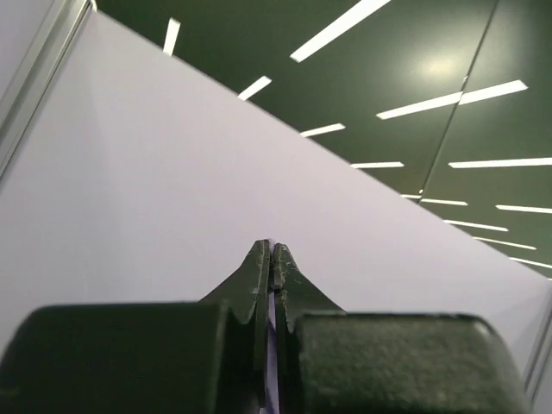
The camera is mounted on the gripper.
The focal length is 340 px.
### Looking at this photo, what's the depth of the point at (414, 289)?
71.0 cm

